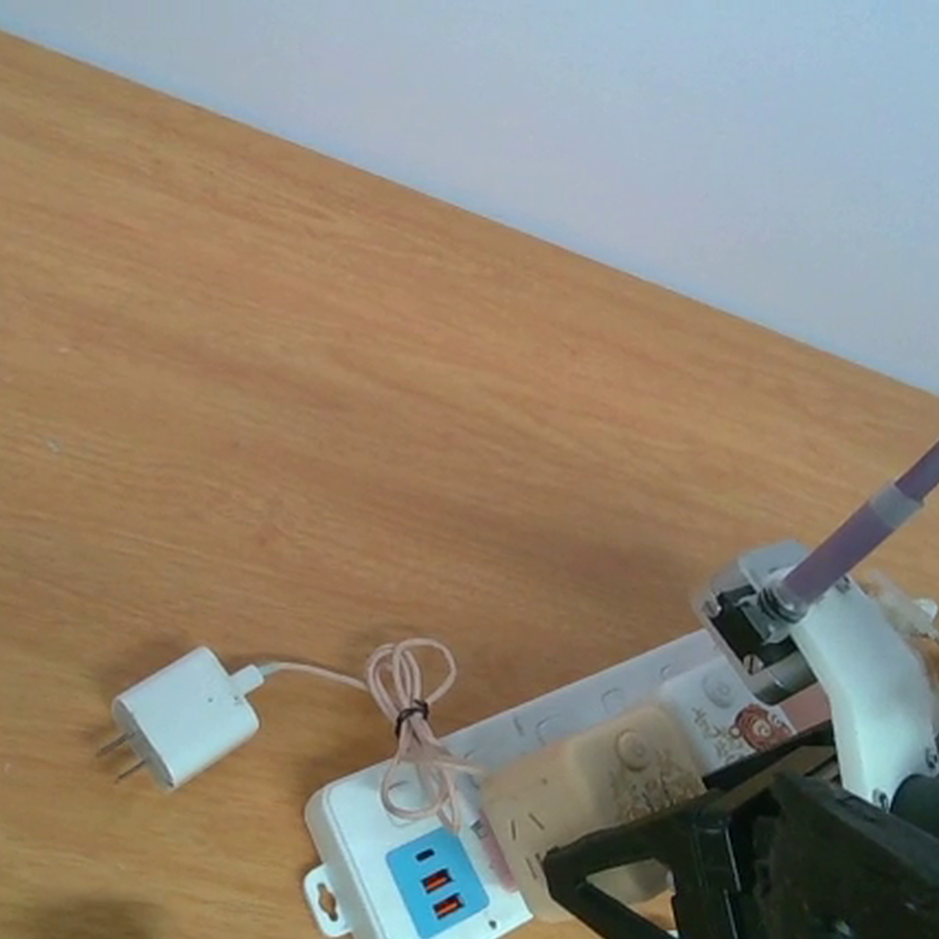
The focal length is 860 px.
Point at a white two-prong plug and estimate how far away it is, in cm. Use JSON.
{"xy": [185, 718], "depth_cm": 33.6}
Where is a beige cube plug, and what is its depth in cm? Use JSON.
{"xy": [604, 777], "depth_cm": 29.3}
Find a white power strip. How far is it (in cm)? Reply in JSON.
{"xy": [365, 887], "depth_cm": 32.2}
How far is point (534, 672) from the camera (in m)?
0.435
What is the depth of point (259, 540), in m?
0.421
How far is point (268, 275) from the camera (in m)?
0.522
